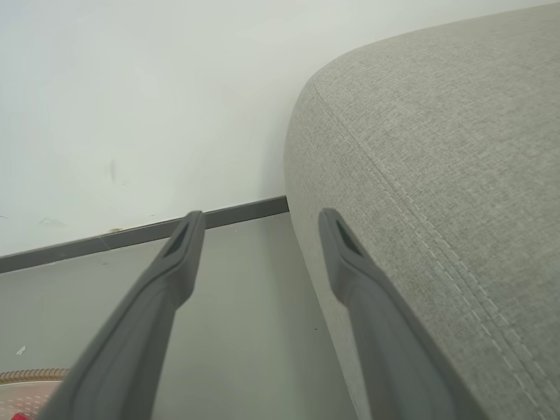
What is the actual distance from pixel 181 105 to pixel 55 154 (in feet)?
0.72

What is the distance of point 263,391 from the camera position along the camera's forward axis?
39.7 centimetres

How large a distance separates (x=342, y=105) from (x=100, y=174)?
1.363ft

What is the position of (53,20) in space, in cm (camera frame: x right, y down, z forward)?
(-26.2, -22.1, 29.7)

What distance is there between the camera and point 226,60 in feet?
1.22

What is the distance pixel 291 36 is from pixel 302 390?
0.47 metres

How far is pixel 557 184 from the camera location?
136mm

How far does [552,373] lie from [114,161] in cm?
51.8

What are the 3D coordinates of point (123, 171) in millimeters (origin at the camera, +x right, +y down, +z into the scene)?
(-262, -66, 461)

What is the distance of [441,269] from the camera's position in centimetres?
14.4

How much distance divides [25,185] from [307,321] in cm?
52.4

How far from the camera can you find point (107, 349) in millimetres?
57

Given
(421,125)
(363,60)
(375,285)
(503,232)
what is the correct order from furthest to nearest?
1. (363,60)
2. (421,125)
3. (503,232)
4. (375,285)

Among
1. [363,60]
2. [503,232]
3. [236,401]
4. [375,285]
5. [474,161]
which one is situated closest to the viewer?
[375,285]

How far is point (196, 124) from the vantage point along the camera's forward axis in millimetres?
429

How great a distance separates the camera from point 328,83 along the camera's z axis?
266 millimetres

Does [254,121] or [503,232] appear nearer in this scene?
[503,232]

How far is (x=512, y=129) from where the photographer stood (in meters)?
0.16

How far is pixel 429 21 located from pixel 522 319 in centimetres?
40.5

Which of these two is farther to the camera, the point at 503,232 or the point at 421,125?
the point at 421,125

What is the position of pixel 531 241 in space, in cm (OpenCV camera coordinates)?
(10.4, 1.3, 12.7)

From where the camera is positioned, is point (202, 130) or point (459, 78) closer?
point (459, 78)

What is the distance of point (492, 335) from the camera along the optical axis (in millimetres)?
122
